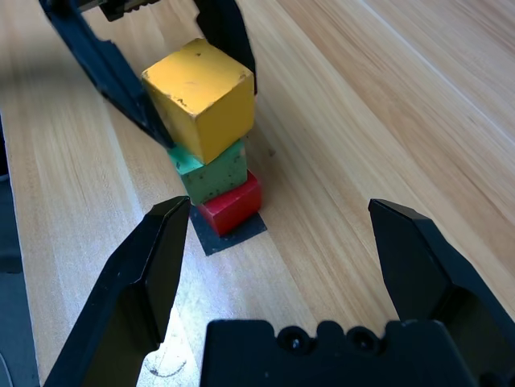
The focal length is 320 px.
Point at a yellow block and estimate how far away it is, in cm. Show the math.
Location: (201, 90)
Endpoints: (176, 52), (235, 141)
Size in the image = sqrt((235 - 176)^2 + (141 - 52)^2) = 107 px
True size: about 5.5 cm
Depth = focal length * true size / size in the image = 320 * 5.5 / 107 = 16.4 cm
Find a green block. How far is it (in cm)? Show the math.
Location: (206, 181)
Endpoints: (181, 178), (244, 148)
Size in the image = sqrt((244 - 181)^2 + (178 - 148)^2) = 70 px
True size: about 4.0 cm
Depth = focal length * true size / size in the image = 320 * 4.0 / 70 = 18.3 cm
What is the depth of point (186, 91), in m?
0.153
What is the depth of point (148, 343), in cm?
9.1
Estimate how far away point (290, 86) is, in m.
0.316
